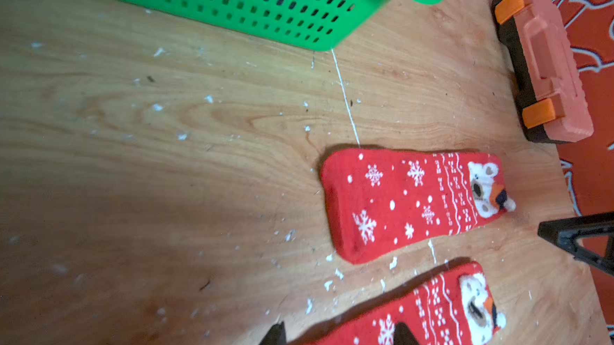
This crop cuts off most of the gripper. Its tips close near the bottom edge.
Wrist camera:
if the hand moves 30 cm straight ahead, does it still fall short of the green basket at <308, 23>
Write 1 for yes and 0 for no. 0
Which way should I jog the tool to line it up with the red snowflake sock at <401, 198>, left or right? right
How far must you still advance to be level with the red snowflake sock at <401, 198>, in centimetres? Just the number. 12.0
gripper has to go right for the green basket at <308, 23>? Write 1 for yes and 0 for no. 0
